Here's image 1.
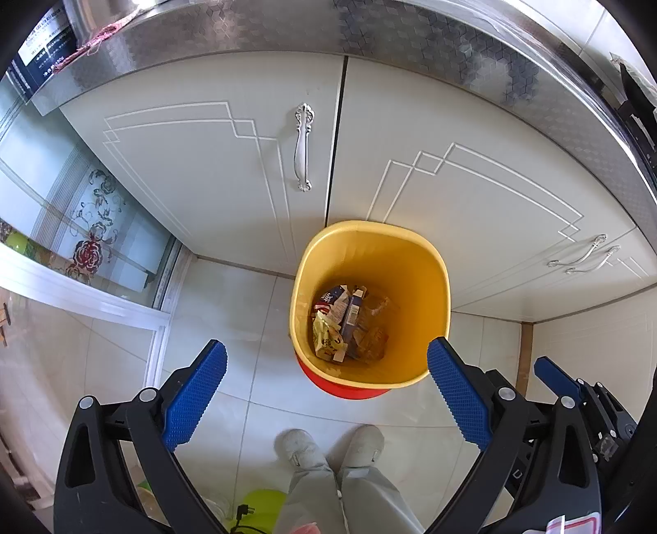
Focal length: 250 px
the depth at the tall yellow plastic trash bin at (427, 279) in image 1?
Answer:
about 36.8 centimeters
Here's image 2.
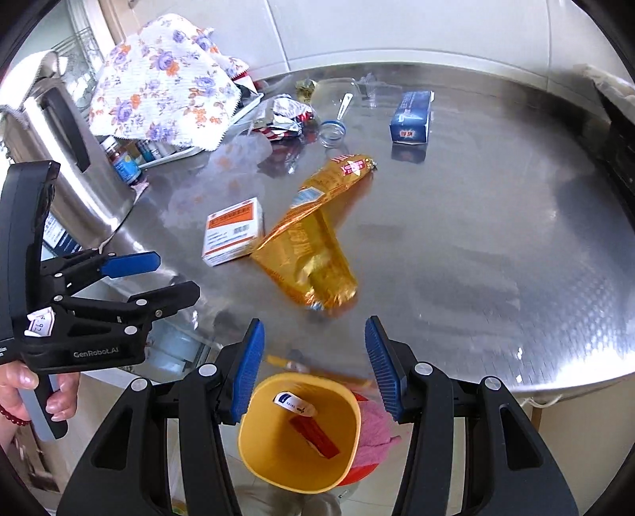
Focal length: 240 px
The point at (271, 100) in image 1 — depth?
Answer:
about 18.5 centimeters
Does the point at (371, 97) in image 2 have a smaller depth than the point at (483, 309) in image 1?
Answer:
yes
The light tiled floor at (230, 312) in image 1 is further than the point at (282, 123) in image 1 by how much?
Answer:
about 55.7 centimeters
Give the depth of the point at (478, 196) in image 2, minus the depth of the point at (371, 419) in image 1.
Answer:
-52.1 centimeters
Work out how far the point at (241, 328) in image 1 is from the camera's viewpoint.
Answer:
about 75.7 centimeters
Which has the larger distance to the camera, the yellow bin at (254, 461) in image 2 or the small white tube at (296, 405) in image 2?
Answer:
the small white tube
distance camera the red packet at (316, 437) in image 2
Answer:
about 48.9 centimeters
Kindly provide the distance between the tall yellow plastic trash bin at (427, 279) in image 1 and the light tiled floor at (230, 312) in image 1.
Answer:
about 62.9 centimeters
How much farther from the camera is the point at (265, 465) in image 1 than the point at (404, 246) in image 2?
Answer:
46.8 centimeters
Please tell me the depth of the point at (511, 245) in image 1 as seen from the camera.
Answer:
about 30.8 centimeters
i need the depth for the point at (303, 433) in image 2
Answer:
about 49.6 centimeters
